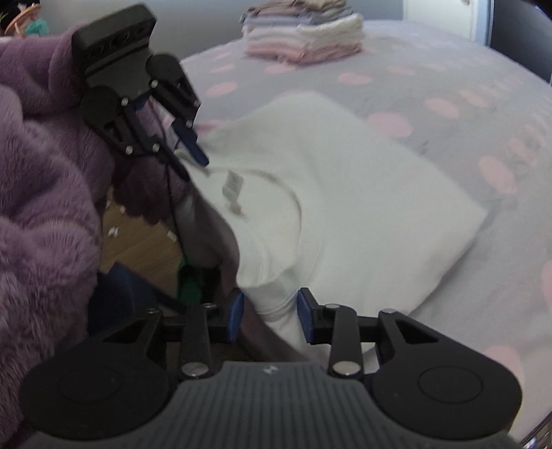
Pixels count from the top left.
1. In this picture, how far from the camera is the spot at pixel (286,139)?
A. 0.278 m
B. 0.548 m
A.
2. What is the Euclidean distance between the spot at pixel (355,389) and the spot at pixel (140,36)?
A. 0.221 m
B. 0.325 m
B.
3. What's the spatial distance between the spot at pixel (452,58) and the spot at pixel (169,29)?
A. 3.578 m
B. 1.685 m
B.
4. Is the spot at pixel (169,29) nearer to the camera than the spot at pixel (349,168), or the other way round?
A. the spot at pixel (349,168)
B. the spot at pixel (169,29)
A.
5. What is the distance between the camera and the spot at pixel (355,389)?
A. 0.049 m
B. 0.028 m
A.
6. What's the distance to the spot at pixel (447,250) from the camera position?
A. 0.179 m
B. 0.109 m
A.
7. How far off is the spot at pixel (140,36) from whoever took this picture?
A. 0.375 m
B. 0.189 m
B.
